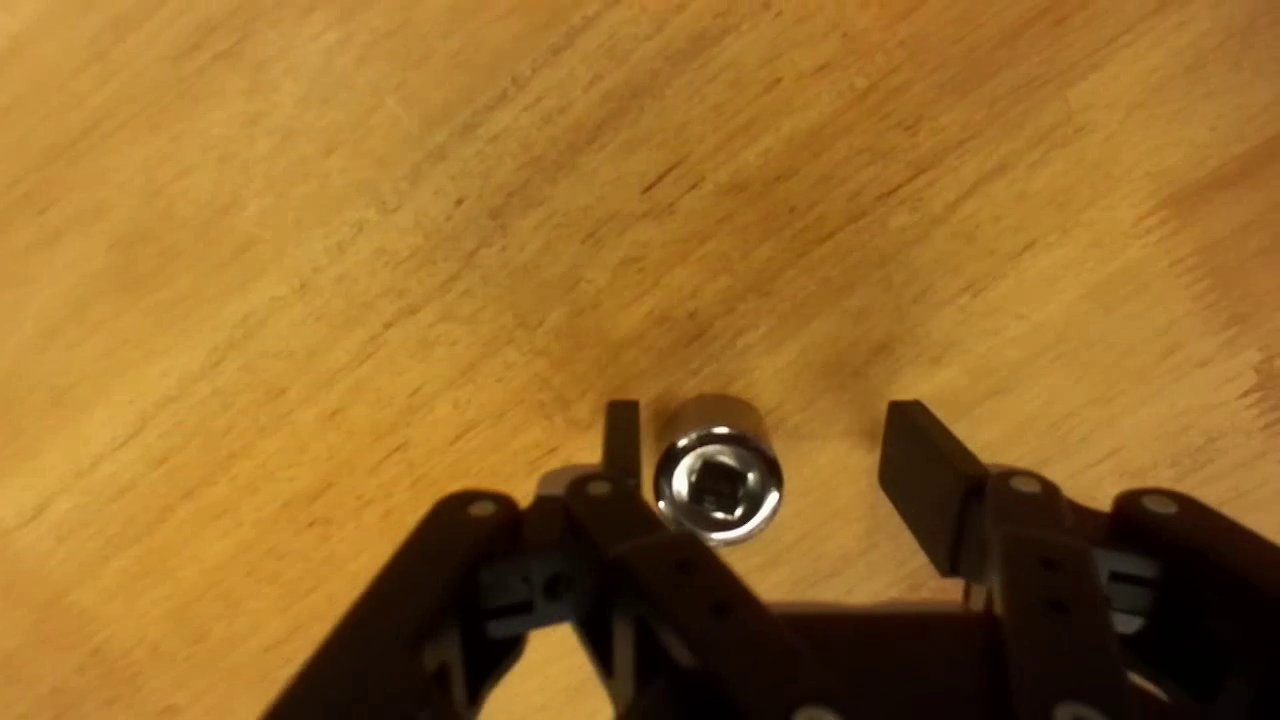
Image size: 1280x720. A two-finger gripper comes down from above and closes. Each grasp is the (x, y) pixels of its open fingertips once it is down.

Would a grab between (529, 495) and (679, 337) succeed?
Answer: No

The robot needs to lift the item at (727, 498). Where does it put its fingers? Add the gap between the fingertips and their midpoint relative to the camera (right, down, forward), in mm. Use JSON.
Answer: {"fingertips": [[670, 519], [775, 368]], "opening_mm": 44, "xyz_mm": [18, 19, 171]}

